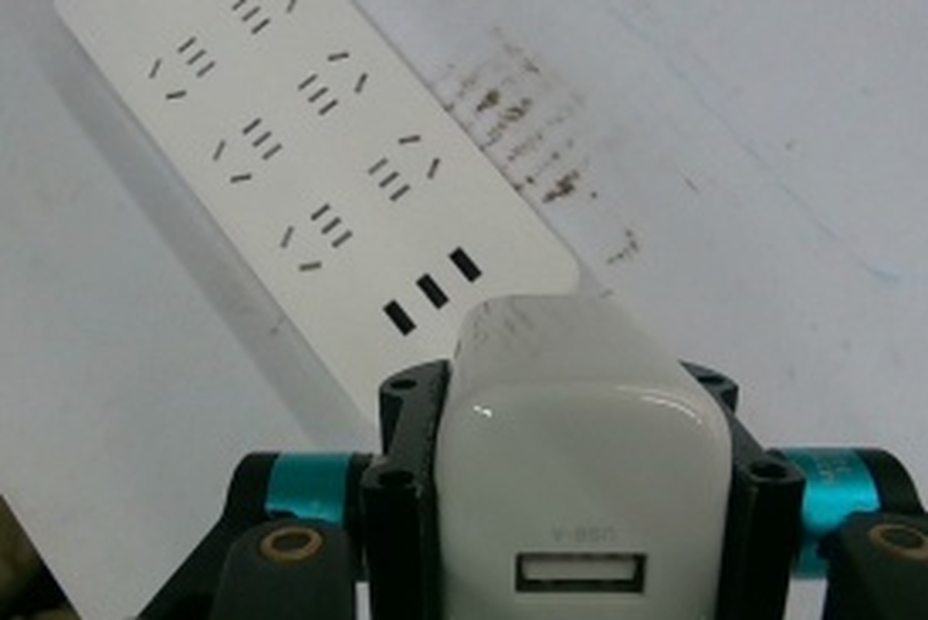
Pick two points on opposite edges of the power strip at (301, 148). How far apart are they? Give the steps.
Real size ≈ 8.4 cm
Edge pixels: (215, 216), (404, 68)
Size in pixels = √((404 − 215)² + (216 − 68)²) = 240 px
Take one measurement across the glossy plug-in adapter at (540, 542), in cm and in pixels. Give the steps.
Real size ≈ 2.9 cm
Edge pixels: (441, 542), (719, 542)
Size in pixels = 719 − 441 = 278 px
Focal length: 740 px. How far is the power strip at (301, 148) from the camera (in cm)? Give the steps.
Depth = focal length × real size ÷ size in pixels = 740 × 8.4 ÷ 240 = 25.9 cm
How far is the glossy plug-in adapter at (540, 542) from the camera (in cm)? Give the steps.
Depth = focal length × real size ÷ size in pixels = 740 × 2.9 ÷ 278 = 7.7 cm
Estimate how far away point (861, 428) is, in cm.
25.1
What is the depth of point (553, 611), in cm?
7.8
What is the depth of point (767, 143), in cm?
26.9
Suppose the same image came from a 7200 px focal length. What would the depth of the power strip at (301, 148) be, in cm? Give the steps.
Depth = focal length × real size ÷ size in pixels = 7200 × 8.4 ÷ 240 = 252.0 cm
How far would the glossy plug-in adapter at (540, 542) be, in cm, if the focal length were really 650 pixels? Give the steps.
Depth = focal length × real size ÷ size in pixels = 650 × 2.9 ÷ 278 = 6.8 cm
